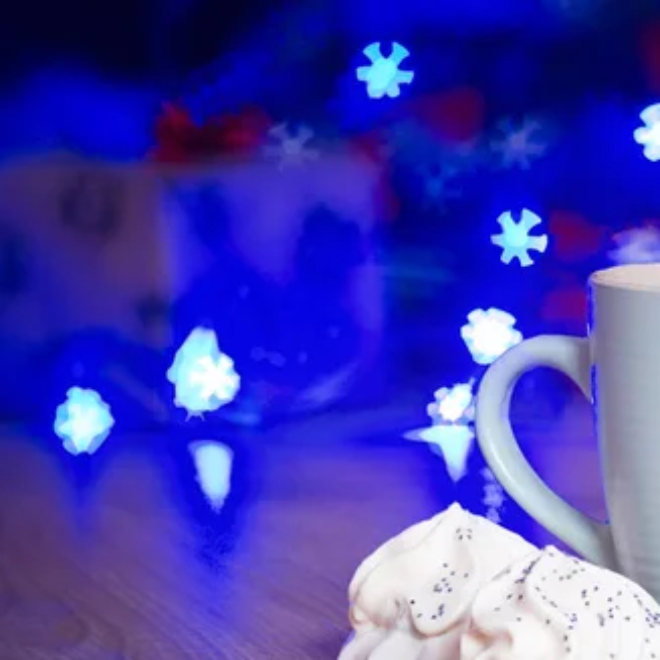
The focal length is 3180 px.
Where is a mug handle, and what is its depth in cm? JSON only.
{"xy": [509, 449], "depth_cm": 82.3}
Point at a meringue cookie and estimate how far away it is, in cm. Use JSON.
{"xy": [562, 656], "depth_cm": 74.5}
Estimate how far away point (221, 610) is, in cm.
88.0
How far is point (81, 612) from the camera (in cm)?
88.8
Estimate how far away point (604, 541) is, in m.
0.814
